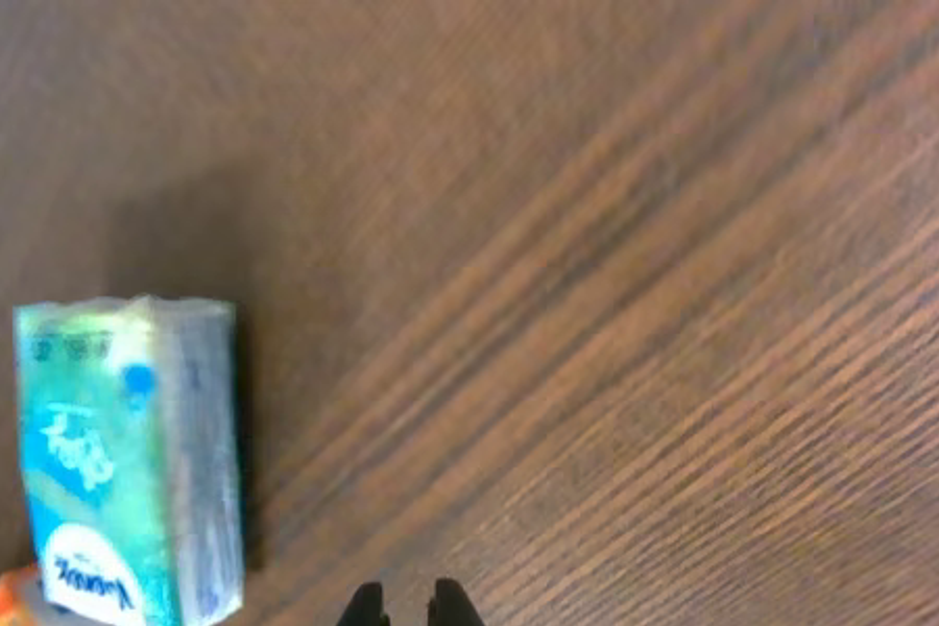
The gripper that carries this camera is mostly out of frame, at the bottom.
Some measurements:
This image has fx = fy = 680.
Prompt: What advance is still needed to bring the fingertips level with the teal tissue pack?
1: 5.1 centimetres 2: 7.6 centimetres
Response: 1

Prompt: how much left or right till im lined up with the teal tissue pack
1: left by 5.9 centimetres 2: right by 5.9 centimetres
Response: 1

